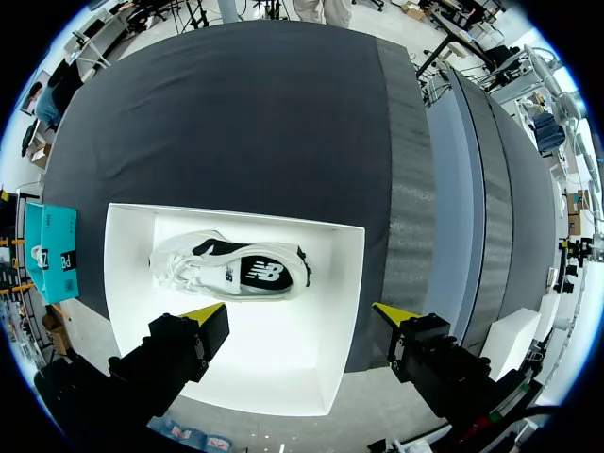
Operator: Which one is closer to the lens, the spot at pixel x=461, y=220 or the spot at pixel x=295, y=322, in this image?
(1) the spot at pixel x=295, y=322
(2) the spot at pixel x=461, y=220
Robot: 1
Operator: Guess how far the spot at pixel x=367, y=88 is from the lens.
(1) 0.375 metres
(2) 0.248 metres
Robot: 1
Operator: For this photo, is the spot at pixel x=214, y=376 or the spot at pixel x=434, y=195 closer to the camera?
(1) the spot at pixel x=434, y=195
(2) the spot at pixel x=214, y=376
Robot: 2
